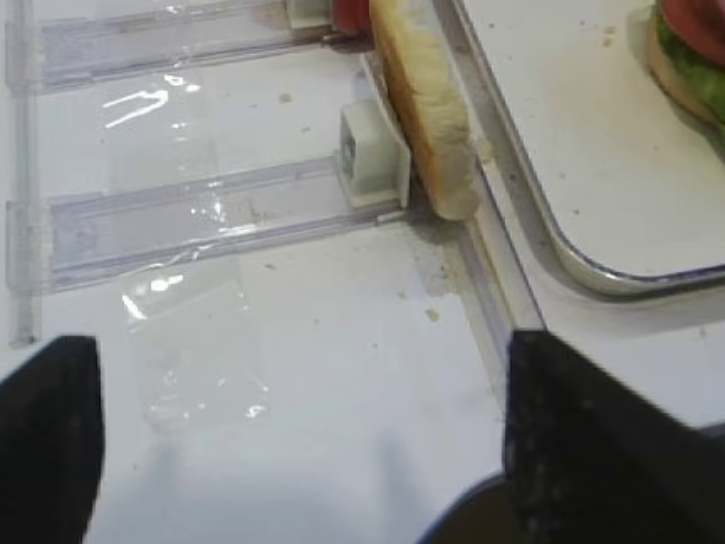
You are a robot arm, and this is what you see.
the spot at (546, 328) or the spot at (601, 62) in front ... The spot at (546, 328)
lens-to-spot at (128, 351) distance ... 29.6 cm
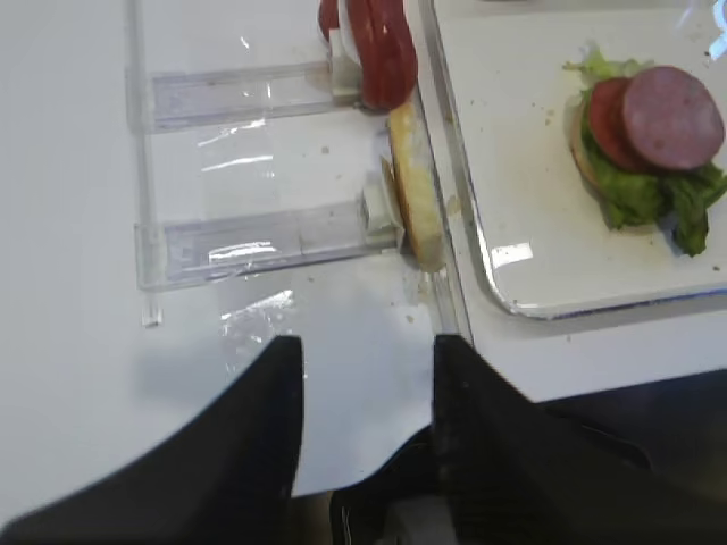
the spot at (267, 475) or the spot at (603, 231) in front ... The spot at (267, 475)
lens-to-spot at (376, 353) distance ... 32.5 cm
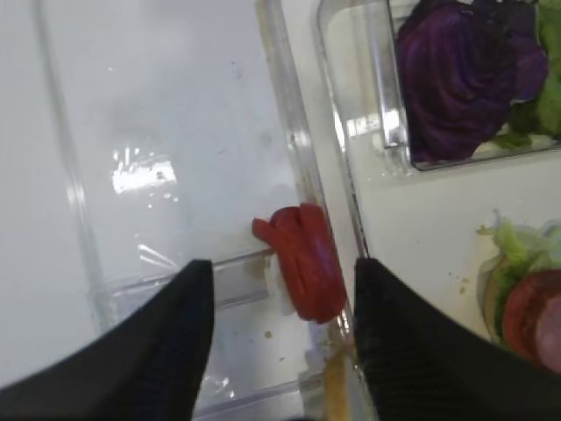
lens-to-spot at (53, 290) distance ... 31.8 cm
